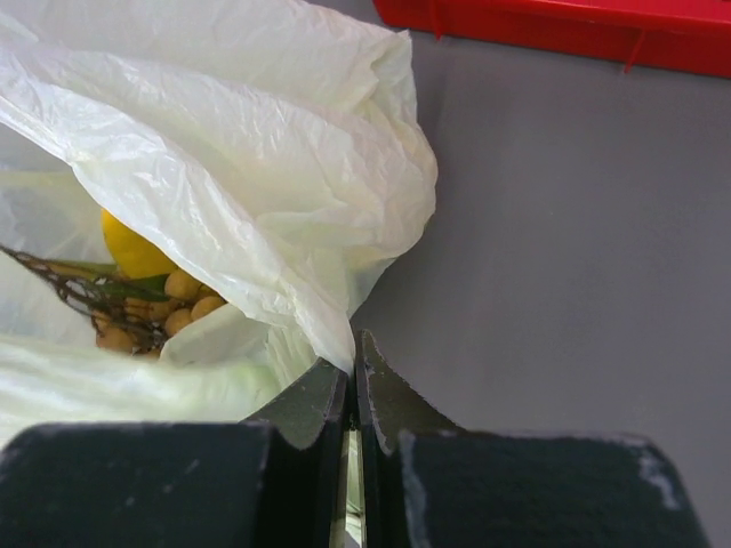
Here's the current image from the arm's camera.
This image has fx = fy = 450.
Find which of the point at (139, 281) and the point at (468, 331) lies farther from the camera. Return JSON.
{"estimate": "point at (468, 331)"}
Is it the point at (532, 98) or the point at (691, 467) that's farther from the camera? Return JSON.
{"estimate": "point at (532, 98)"}
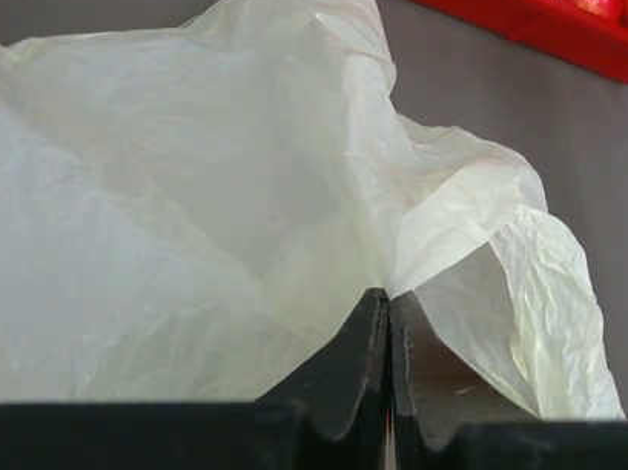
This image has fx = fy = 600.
Find which of the point at (461, 374) and the point at (186, 171) lies farther from the camera. Return JSON.
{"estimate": "point at (186, 171)"}
Is it the point at (46, 17) or the point at (126, 357) that's farther from the camera? Return JSON.
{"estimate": "point at (46, 17)"}
